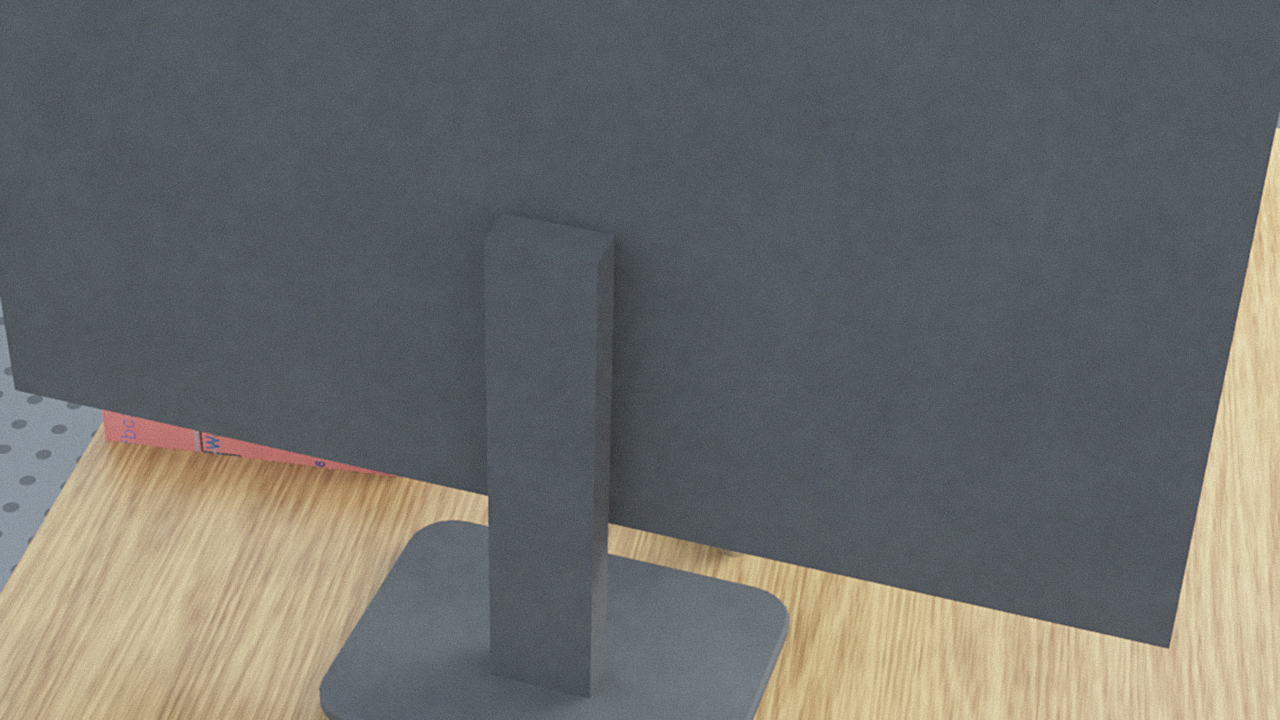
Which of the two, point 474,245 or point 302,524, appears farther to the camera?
point 302,524

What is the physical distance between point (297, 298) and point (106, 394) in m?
0.145

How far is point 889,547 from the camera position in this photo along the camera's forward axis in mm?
1165

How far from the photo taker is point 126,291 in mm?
1227

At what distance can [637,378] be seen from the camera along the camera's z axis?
3.791 feet

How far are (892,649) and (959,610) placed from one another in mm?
51

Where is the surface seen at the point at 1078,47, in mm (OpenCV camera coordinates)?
(180, -128, 988)

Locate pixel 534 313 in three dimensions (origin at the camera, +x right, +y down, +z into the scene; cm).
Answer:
(-4.9, -2.2, 111.9)

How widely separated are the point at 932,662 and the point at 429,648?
0.269 meters

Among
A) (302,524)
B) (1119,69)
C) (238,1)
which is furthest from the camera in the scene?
(302,524)

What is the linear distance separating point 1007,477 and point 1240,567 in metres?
0.302

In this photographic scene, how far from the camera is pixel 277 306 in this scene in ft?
3.940

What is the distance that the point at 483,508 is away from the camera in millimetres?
1389

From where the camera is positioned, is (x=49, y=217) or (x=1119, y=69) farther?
(x=49, y=217)

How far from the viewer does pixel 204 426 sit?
1.263 meters

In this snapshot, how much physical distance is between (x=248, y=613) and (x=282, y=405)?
13.9 cm

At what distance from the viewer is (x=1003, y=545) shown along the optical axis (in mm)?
1143

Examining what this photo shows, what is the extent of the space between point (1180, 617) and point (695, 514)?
309 millimetres

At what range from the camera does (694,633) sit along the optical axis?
1.291 metres

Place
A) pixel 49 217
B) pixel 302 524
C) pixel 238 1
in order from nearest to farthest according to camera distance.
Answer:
1. pixel 238 1
2. pixel 49 217
3. pixel 302 524

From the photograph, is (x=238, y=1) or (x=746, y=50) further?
(x=238, y=1)

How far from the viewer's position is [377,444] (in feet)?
4.042

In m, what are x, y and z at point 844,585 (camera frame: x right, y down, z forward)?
(0.114, 0.126, 1.341)
